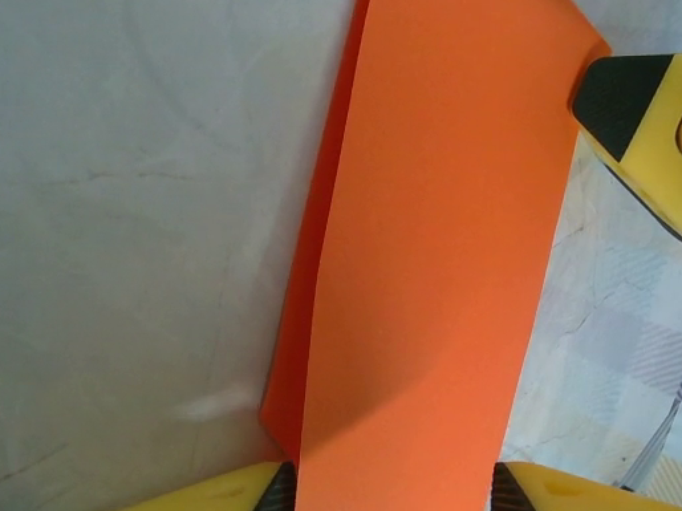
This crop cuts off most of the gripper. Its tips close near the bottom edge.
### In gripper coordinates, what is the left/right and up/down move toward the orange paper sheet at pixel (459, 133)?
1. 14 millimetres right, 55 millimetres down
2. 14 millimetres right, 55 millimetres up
2. 14 millimetres right, 55 millimetres up

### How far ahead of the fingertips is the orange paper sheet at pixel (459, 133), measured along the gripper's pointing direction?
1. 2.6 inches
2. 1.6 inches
2. 1.6 inches

